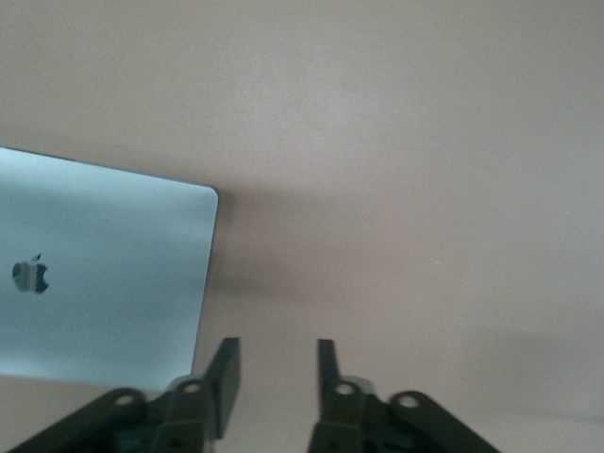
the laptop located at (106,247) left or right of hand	left
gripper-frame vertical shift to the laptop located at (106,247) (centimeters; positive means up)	2.3
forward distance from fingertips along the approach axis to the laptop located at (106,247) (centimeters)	16.9
